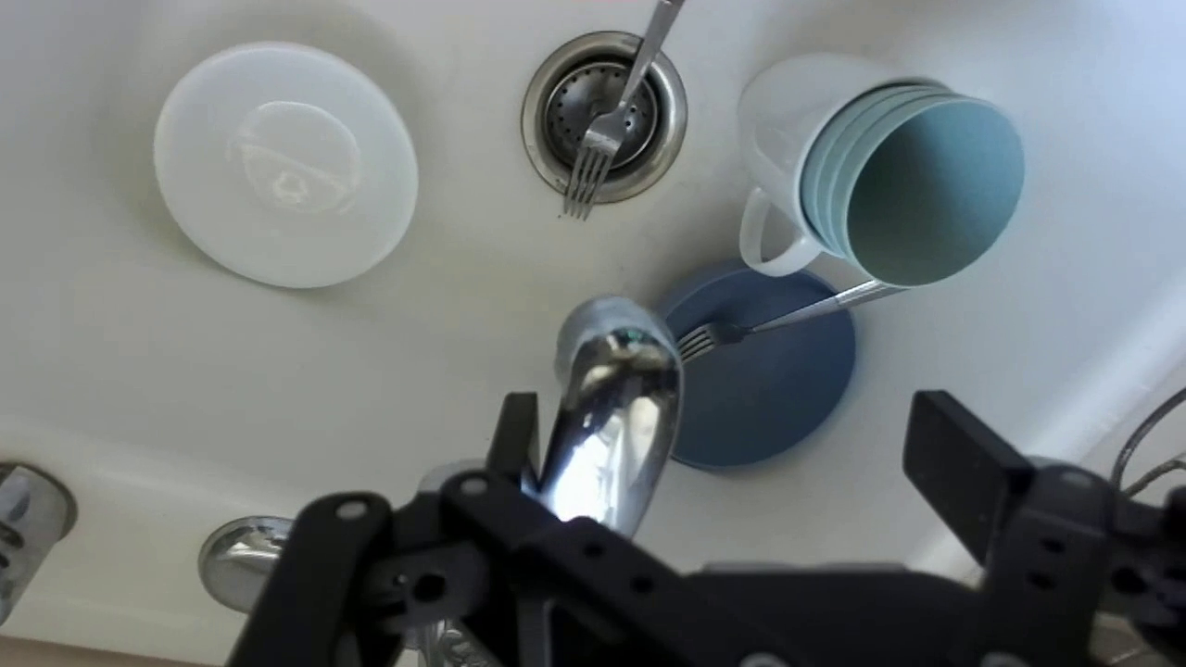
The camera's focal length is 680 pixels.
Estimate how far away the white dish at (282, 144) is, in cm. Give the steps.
True size ≈ 13.5 cm
Opposite edges: (285, 44), (285, 286)
Size in the image = 286 - 44 = 242 px
Depth = focal length · true size / size in the image = 680 · 13.5 / 242 = 37.9 cm
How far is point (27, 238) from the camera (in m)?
0.336
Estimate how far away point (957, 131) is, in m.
0.328
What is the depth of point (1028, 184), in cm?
45.6
